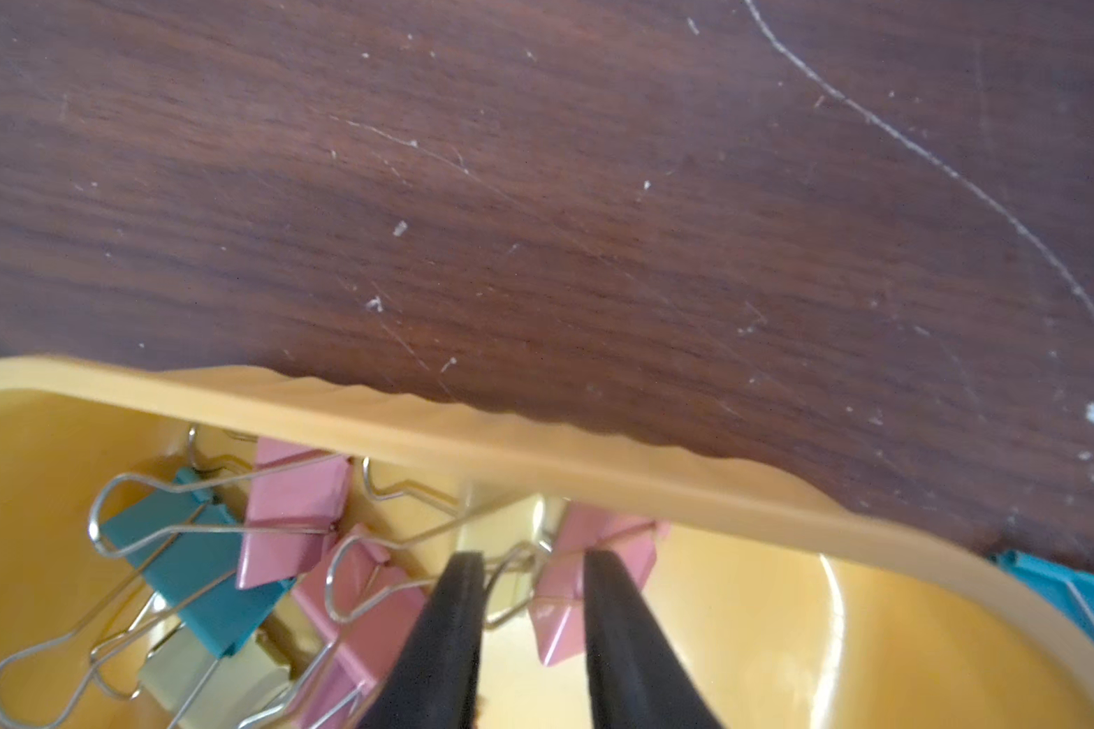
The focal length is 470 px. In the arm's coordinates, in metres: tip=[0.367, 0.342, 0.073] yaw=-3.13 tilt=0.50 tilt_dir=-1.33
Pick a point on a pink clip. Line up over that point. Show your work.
Pink clip: at (563, 594)
Going straight down, the gripper lands at: (532, 496)
Error right in the image ≈ 0.010 m
Error up in the image ≈ -0.023 m
Image right, in the arm's axes = (cos(yaw), sin(yaw)) = (cos(-3.13), sin(-3.13)) = (-1.000, -0.012)
Image up, in the arm's axes = (-sin(yaw), cos(yaw)) = (0.012, -1.000)
Move = error right × image right + error up × image up = 0.010 × (-1.000, -0.012) + (-0.023) × (0.012, -1.000) = (-0.010, 0.023) m
Goal = tip + move = (0.367, 0.342) + (-0.010, 0.023) = (0.357, 0.365) m
Length of the move = √((-0.010)² + 0.023²) = 0.025 m
Lined up already (within 0.02 m)? 0.025 ≥ 0.02, so no
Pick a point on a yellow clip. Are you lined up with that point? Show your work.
Yellow clip: at (511, 529)
Going straight down, the gripper lands at: (532, 496)
Error right in the image ≈ -0.006 m
Error up in the image ≈ -0.011 m
Image right, in the arm's axes = (cos(yaw), sin(yaw)) = (cos(-3.13), sin(-3.13)) = (-1.000, -0.012)
Image up, in the arm's axes = (-sin(yaw), cos(yaw)) = (0.012, -1.000)
Move = error right × image right + error up × image up = -0.006 × (-1.000, -0.012) + (-0.011) × (0.012, -1.000) = (0.006, 0.011) m
Goal = tip + move = (0.367, 0.342) + (0.006, 0.011) = (0.373, 0.353) m
Length of the move = √(0.006² + 0.011²) = 0.013 m
Lined up (within 0.02 m)? 0.013 < 0.02, so yes
